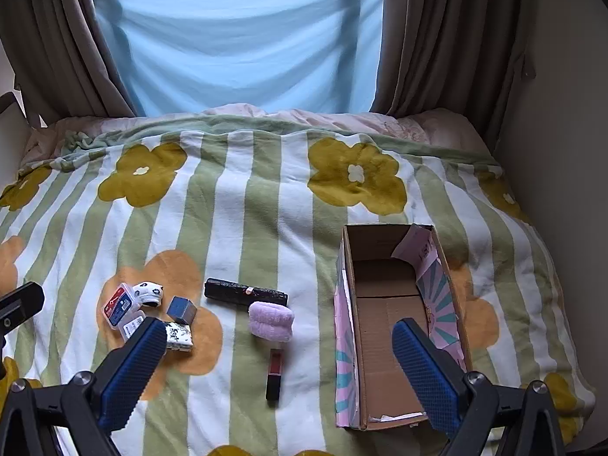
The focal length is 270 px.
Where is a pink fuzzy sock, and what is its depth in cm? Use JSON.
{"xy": [269, 319], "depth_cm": 37.8}
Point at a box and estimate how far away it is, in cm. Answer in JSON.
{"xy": [392, 276], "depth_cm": 47.1}
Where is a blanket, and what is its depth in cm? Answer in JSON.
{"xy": [176, 203], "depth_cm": 56.3}
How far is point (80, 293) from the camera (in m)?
0.44
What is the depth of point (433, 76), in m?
0.63
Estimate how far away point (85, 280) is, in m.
0.46
